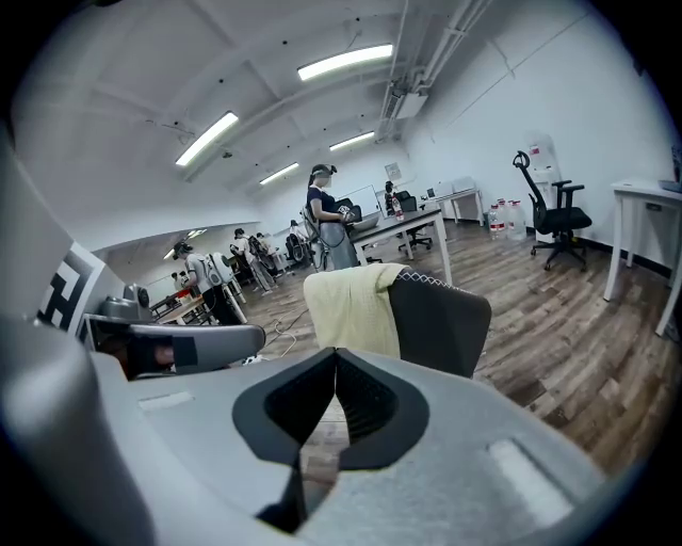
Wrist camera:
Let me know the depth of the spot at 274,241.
About 5.37 m.
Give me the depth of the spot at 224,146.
About 2.34 m from the camera.
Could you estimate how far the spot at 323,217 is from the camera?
It's 1.44 m away.
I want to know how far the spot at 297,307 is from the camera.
It's roughly 2.25 m from the lens.
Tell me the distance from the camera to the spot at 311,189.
Close to 1.46 m.
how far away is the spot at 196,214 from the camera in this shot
2.97 m or so.
